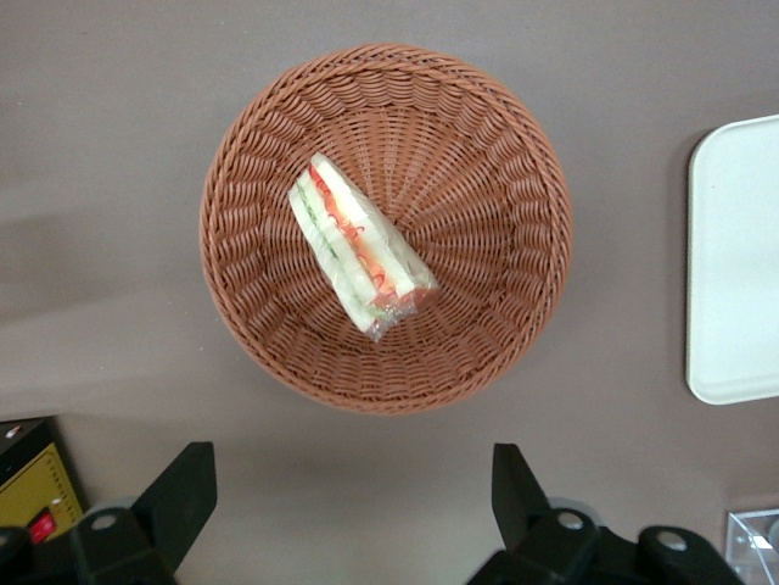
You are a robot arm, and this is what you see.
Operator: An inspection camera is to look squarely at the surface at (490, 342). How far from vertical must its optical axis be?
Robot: 60°
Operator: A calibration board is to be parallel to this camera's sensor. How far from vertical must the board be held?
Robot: 73°
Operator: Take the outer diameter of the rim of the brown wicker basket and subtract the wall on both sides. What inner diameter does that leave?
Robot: 27.2 cm
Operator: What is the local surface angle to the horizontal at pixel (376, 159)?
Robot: 9°
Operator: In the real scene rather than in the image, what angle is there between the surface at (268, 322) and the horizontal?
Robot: 61°
